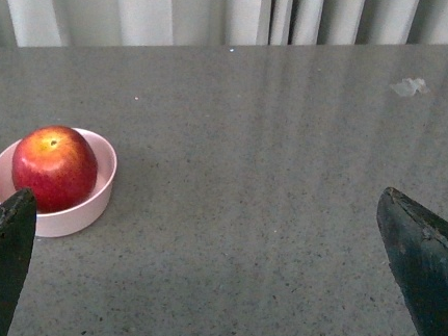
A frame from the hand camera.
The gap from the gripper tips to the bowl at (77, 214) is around 11.1 inches.
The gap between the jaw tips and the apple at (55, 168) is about 11.0 inches.
